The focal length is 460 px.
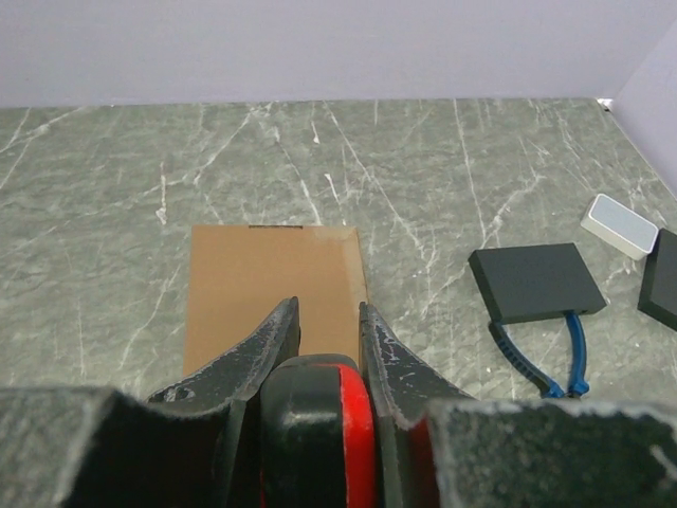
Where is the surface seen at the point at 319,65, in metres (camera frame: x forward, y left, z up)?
(0.696, 0.028, 0.287)

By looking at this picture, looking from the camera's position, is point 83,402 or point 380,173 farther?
point 380,173

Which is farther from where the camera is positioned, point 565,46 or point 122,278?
point 565,46

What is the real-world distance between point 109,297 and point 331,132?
0.39 metres

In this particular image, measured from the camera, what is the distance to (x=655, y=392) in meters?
0.55

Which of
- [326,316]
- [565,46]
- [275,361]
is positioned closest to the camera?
[275,361]

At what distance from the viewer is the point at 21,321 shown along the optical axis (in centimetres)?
47.1

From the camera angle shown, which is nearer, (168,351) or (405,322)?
(168,351)

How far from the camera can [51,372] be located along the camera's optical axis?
1.471 ft

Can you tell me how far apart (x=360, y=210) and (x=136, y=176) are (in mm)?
295

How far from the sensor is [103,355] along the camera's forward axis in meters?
0.47

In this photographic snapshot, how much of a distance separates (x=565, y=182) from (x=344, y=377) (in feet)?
2.52

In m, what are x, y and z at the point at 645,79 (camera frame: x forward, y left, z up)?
(0.855, -0.592, 0.335)

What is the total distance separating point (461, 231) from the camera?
2.100 ft

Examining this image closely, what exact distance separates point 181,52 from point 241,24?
0.09m

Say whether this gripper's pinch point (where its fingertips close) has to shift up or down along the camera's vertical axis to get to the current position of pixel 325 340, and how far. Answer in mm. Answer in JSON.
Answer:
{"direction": "down", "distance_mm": 66}

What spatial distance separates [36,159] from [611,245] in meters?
0.81

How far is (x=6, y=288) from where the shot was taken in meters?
0.49

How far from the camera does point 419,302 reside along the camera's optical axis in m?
0.56

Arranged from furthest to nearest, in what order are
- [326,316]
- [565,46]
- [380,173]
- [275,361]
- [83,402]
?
[565,46]
[380,173]
[326,316]
[275,361]
[83,402]

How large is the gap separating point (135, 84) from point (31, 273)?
0.30 meters

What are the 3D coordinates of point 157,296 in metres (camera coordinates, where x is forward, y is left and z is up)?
(0.510, 0.200, -0.047)

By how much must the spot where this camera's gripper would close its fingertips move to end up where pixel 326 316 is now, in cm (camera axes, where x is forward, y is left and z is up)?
(31.3, 1.0, -4.5)

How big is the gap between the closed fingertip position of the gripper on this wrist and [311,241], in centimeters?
36.2

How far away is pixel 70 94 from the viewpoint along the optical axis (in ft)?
2.09

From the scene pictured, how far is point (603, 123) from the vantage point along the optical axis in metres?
0.86

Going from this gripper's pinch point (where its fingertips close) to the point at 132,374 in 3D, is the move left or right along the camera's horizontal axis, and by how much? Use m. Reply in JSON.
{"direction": "left", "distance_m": 0.204}
